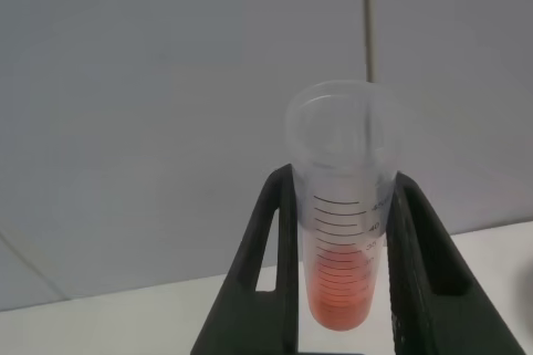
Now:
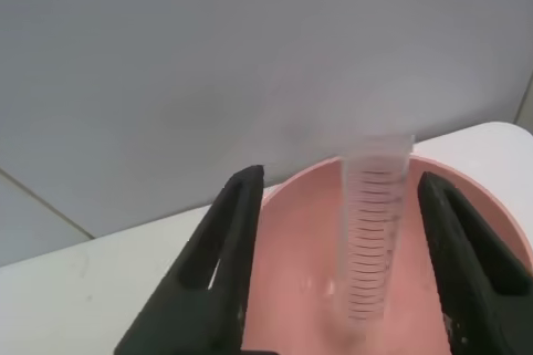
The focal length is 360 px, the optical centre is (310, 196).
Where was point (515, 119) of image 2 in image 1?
out of view
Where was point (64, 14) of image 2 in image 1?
[487, 112]
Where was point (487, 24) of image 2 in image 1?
out of view
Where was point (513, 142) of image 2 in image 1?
out of view
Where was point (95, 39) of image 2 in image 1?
[490, 125]
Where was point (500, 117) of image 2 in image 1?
out of view
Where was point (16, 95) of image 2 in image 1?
[431, 149]
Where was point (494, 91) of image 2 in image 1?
out of view
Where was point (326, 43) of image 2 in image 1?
out of view
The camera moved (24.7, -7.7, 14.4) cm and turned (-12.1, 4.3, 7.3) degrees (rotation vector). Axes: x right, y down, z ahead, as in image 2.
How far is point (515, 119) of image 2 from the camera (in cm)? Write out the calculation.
In image 1: out of view, so can't triangulate
Estimated depth ≈ 33.0 cm
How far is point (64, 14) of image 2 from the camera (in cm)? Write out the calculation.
In image 1: (487, 112)
Lens distortion: small
With the camera's turn undone = (487, 112) rotated by (12.1, -4.3, -7.3) degrees = (450, 9)
Shift in x = 450 - 64 = 386 px
Pixels from centre = 450 - 310 = 140 px
Depth = (focal length × move right - pixels from centre × move ahead) / shift = (360 × 24.7 - 140 × 14.4) / 386 = (8892 - 2016) / 386 = 6876 / 386 = 17.8 cm
